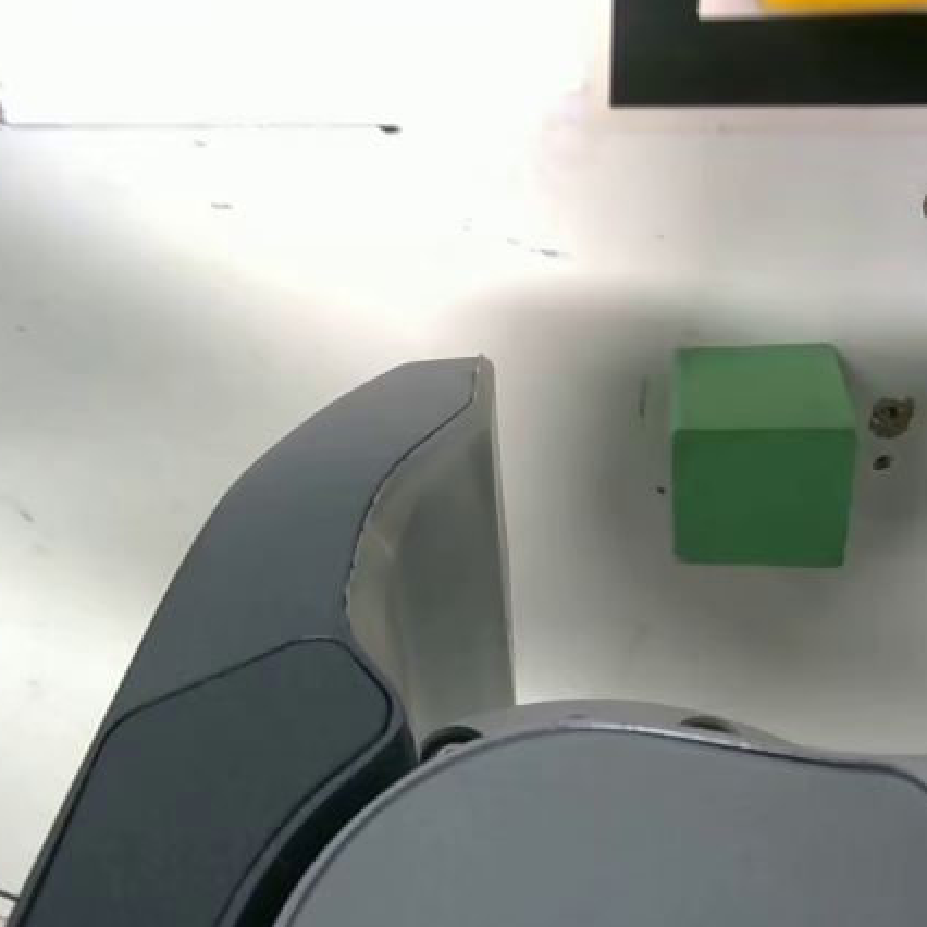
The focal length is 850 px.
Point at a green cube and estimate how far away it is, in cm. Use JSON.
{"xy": [762, 412], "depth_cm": 19.0}
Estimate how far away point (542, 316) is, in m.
0.224
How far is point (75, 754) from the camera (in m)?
0.399
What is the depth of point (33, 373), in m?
0.271
